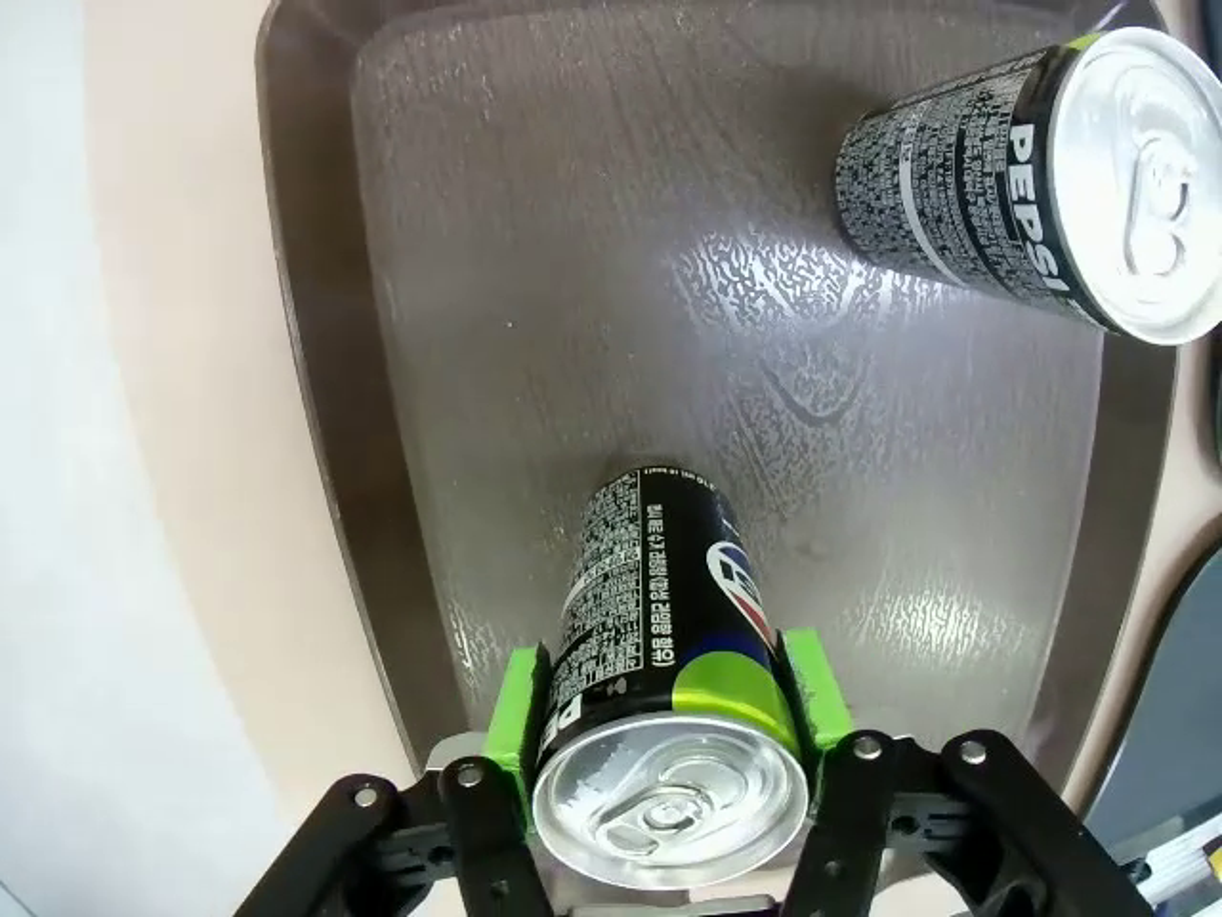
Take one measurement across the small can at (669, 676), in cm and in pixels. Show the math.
Physical size ≈ 4.6 cm
Endpoints: (548, 703), (774, 654)
Size in the image = √((774 − 548)² + (703 − 654)²) = 231 px
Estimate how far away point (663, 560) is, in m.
0.159
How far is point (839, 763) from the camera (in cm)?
10.3
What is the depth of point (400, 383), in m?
0.207
